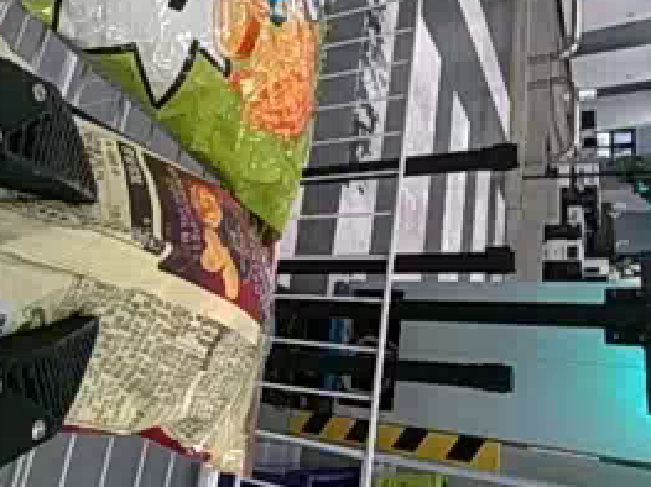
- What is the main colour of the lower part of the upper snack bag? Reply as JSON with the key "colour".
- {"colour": "green"}
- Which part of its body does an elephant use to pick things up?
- An elephant uses its trunk to pick things up.
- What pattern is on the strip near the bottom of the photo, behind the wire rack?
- Yellow and black diagonal stripes
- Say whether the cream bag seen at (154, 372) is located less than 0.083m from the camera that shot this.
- no
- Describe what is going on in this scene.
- Two shiny food packets rest in a wire basket or rack, with the dark fingers of a gripper close to one of them at the left. Behind the wires there are black bars, a pale panel with a teal glow and a floor with light and dark stripes. The view appears to be turned on its side.
